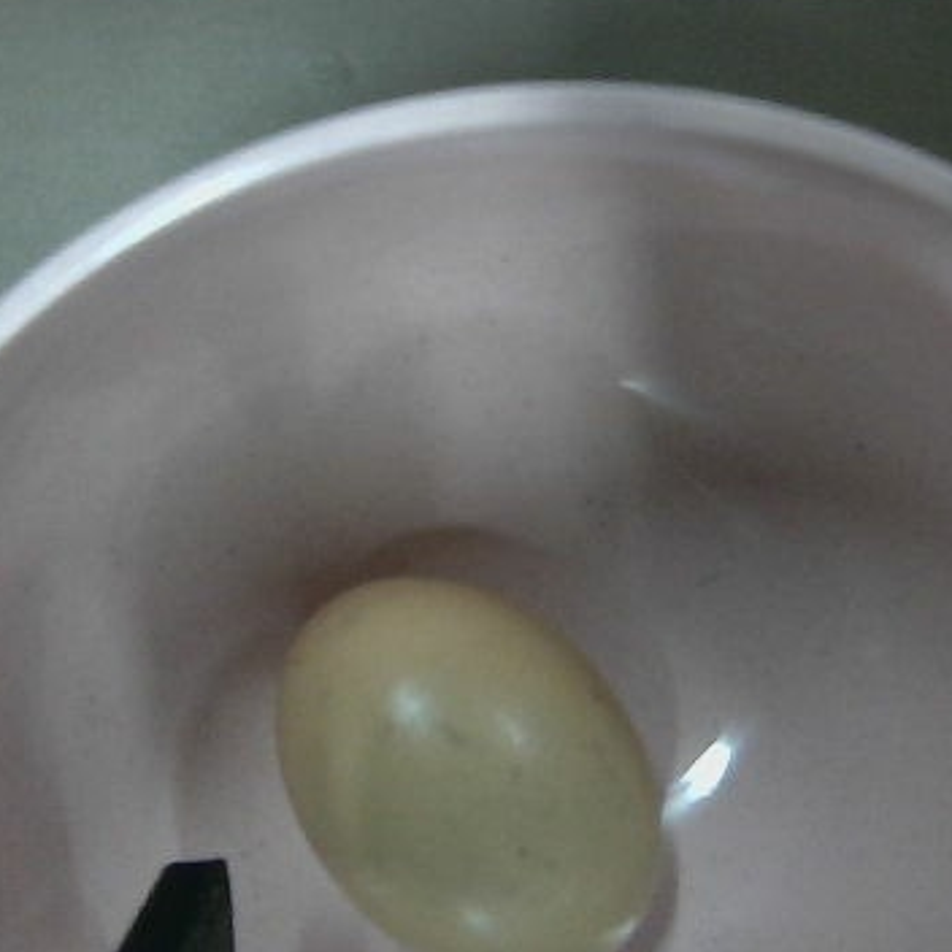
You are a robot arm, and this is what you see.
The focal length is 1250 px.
> Give me the fingertip distance to the egg.
A. 2 in
B. 1 in
B. 1 in
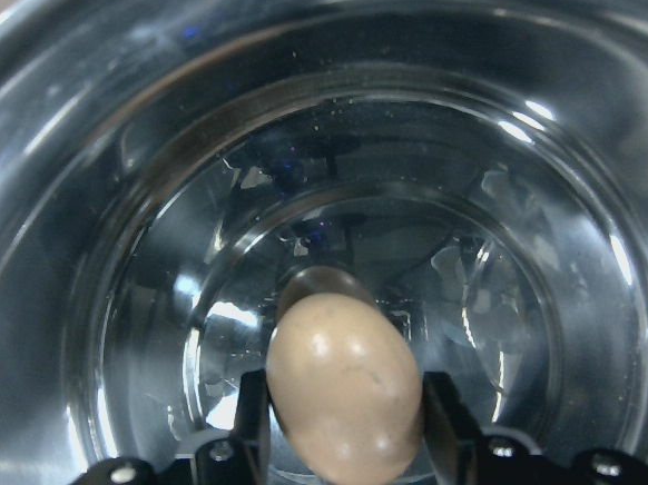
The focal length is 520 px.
> Give me the fingertip distance to the egg.
A. 6 in
B. 3 in
C. 12 in
D. 1 in
D. 1 in
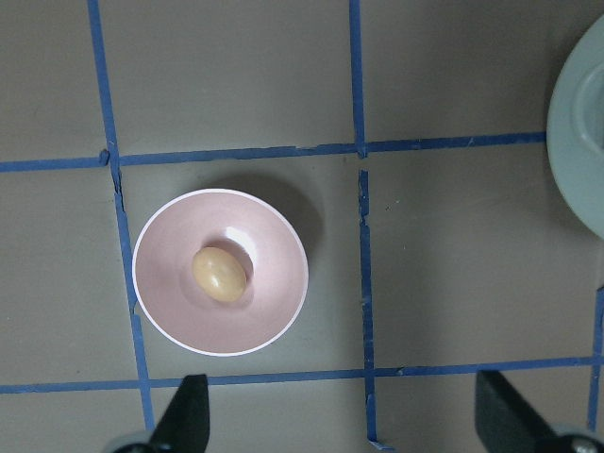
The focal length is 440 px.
> Give me the fingertip distance to the egg.
A. 10 in
B. 18 in
C. 30 in
D. 6 in
A. 10 in
